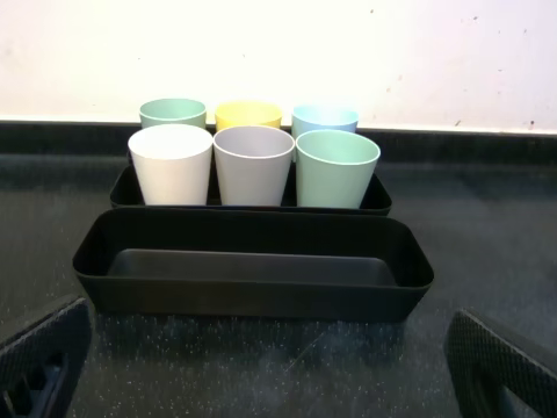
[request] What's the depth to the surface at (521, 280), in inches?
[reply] 14
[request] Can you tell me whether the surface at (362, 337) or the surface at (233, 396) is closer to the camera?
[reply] surface at (233, 396)
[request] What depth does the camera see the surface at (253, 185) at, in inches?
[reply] 13
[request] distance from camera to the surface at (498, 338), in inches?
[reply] 3
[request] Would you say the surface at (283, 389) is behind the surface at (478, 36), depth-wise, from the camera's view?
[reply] no
